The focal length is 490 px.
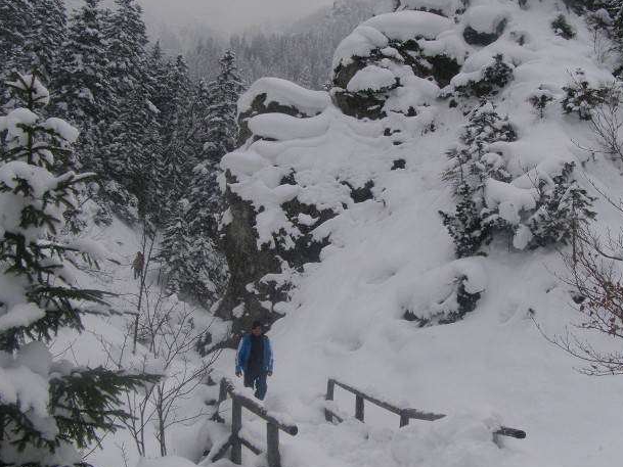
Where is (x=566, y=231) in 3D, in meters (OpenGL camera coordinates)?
(6.25, 0.05, -11.54)

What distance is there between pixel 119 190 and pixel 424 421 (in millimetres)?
28715

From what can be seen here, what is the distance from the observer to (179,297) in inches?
1125

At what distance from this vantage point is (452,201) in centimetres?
1650

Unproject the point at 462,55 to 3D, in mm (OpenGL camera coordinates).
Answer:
(6951, 8134, -22199)

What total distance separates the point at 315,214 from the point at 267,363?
10140mm

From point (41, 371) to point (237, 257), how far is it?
1781 cm

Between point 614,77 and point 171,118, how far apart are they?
2859 cm

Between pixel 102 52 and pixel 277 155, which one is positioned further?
pixel 102 52

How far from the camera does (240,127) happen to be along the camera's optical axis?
2312 cm

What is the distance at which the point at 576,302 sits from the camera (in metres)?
10.6

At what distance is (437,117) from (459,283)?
10.6 meters

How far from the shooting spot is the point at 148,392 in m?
4.59

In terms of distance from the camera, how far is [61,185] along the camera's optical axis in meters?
3.28

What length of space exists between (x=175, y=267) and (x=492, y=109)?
1967 centimetres

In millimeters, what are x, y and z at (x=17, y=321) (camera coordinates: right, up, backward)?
(-1657, -504, -2905)

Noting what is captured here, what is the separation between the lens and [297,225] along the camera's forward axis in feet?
65.3

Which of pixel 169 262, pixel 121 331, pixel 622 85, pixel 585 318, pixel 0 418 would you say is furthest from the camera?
pixel 169 262

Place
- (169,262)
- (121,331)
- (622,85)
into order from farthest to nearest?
(169,262)
(121,331)
(622,85)

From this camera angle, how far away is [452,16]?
23818mm

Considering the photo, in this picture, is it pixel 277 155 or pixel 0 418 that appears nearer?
pixel 0 418

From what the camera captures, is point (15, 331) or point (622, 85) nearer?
point (15, 331)

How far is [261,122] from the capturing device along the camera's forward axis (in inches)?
846
